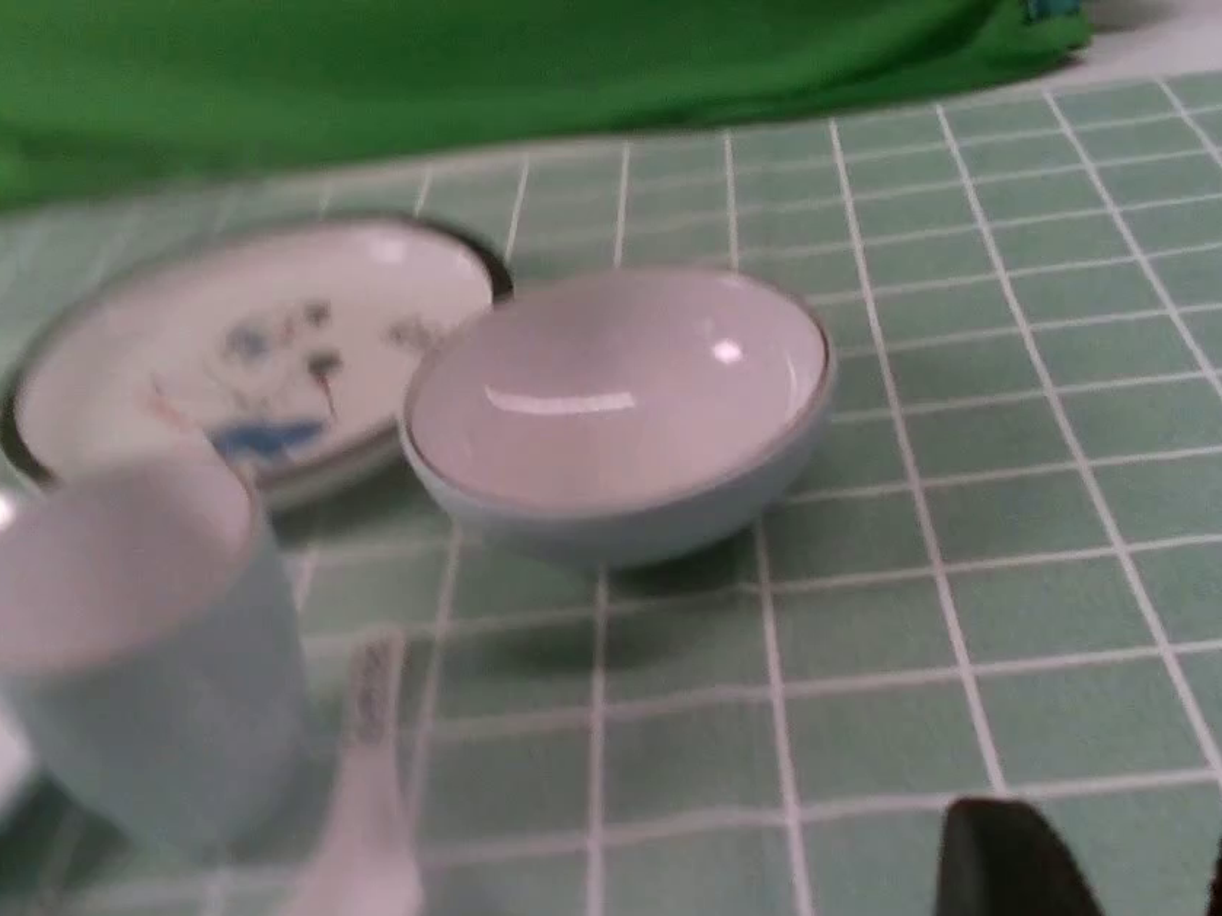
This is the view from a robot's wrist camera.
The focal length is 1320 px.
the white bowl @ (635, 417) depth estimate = 45.1 centimetres
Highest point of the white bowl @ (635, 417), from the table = 4.9 centimetres
